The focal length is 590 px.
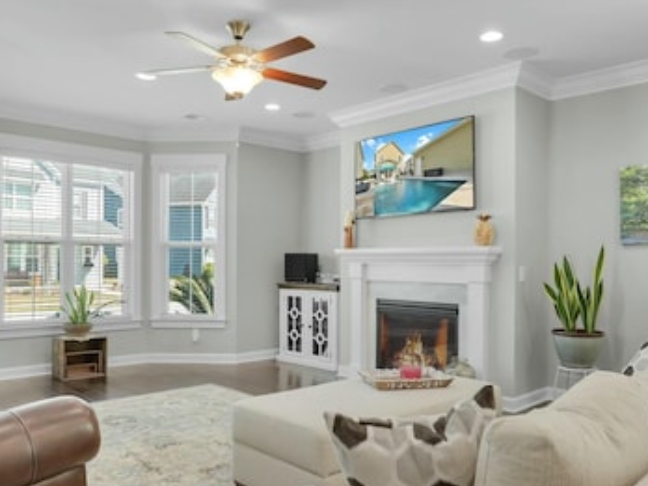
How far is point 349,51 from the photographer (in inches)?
165

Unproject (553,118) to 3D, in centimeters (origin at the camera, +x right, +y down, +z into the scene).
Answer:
(193, -104, 496)

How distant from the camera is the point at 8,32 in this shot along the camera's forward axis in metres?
3.91

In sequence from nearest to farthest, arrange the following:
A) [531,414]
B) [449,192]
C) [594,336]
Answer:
[531,414] < [594,336] < [449,192]

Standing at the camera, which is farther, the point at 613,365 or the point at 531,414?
the point at 613,365

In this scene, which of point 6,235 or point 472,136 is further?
point 6,235

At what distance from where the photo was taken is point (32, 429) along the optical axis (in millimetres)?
1829

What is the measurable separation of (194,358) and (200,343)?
0.17 metres

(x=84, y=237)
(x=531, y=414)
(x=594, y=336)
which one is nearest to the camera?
(x=531, y=414)

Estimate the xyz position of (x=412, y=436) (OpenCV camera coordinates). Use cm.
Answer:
(19, 42, 126)

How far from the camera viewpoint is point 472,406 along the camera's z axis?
133cm

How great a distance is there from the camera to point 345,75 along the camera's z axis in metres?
4.72

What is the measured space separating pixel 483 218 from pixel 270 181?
3.04 meters

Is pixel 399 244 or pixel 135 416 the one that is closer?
pixel 135 416

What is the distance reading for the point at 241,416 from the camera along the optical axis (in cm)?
281

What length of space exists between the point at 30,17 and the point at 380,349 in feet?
12.4

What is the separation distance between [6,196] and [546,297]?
5.06 meters

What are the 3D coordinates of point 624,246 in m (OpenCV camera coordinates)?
(2.30, 0.03, 4.49)

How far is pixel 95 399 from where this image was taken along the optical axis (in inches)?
189

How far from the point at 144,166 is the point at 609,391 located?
6.13m

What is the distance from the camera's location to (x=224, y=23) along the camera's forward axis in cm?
371

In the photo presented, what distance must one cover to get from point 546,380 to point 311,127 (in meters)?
3.59

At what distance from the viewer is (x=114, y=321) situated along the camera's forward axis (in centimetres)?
632
